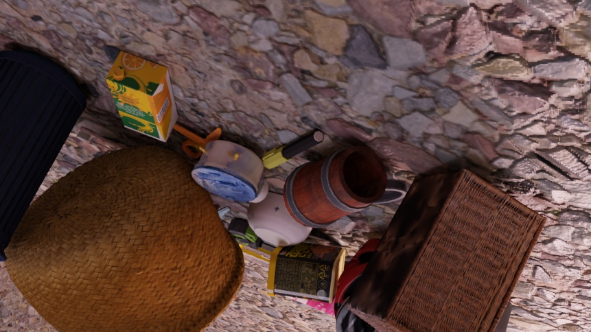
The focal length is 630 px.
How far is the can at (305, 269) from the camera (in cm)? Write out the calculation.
Edges: (269, 261), (342, 272)
True size: about 11.7 cm
Size in pixels = sqrt((342 - 269)^2 + (272 - 261)^2) = 74 px
Distance = focal length * true size / size in pixels = 630 * 11.7 / 74 = 99.6 cm
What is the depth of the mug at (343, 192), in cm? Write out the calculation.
Edges: (284, 207), (385, 167)
True size: about 12.8 cm
Size in pixels = sqrt((385 - 284)^2 + (207 - 167)^2) = 109 px
Distance = focal length * true size / size in pixels = 630 * 12.8 / 109 = 74.0 cm
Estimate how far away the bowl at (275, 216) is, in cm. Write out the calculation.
Edges: (258, 202), (295, 244)
True size: about 8.6 cm
Size in pixels = sqrt((295 - 258)^2 + (244 - 202)^2) = 56 px
Distance = focal length * true size / size in pixels = 630 * 8.6 / 56 = 96.8 cm
